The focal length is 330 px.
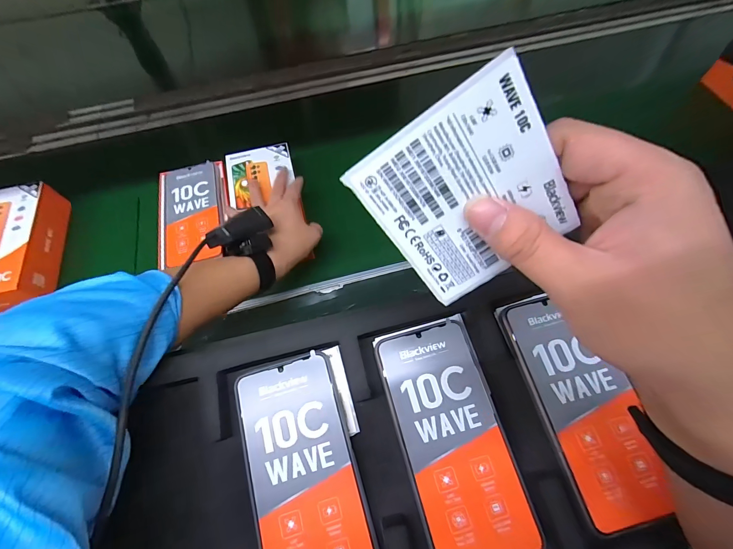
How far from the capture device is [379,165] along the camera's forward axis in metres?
0.131

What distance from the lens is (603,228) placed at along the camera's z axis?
0.416ft

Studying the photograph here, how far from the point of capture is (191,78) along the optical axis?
1192 millimetres

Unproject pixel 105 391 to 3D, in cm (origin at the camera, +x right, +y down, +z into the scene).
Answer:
(-16.3, 7.3, 20.6)

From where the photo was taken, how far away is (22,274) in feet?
1.423

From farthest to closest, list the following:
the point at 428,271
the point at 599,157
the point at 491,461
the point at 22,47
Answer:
the point at 22,47 → the point at 491,461 → the point at 428,271 → the point at 599,157

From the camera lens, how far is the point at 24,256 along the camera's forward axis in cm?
44.3

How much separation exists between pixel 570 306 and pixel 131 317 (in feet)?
0.866

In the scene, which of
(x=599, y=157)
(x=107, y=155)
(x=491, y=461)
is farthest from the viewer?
(x=107, y=155)

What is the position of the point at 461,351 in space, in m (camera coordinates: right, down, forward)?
(0.080, 0.064, 0.276)

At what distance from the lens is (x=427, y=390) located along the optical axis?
0.870 feet

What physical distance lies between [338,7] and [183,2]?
1.332 meters

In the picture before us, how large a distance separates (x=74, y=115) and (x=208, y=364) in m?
0.699

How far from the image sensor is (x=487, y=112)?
0.120 m

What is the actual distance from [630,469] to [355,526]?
202 millimetres

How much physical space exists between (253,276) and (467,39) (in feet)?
2.414

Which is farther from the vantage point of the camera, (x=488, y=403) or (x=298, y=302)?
(x=298, y=302)

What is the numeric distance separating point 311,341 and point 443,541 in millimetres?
172

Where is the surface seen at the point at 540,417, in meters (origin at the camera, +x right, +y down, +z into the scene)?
(0.140, 0.114, 0.263)

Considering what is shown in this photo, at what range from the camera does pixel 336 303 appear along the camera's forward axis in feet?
1.479

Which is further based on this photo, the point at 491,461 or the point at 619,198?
the point at 491,461

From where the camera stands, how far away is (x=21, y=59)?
3.104 feet

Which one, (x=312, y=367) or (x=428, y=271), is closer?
(x=428, y=271)
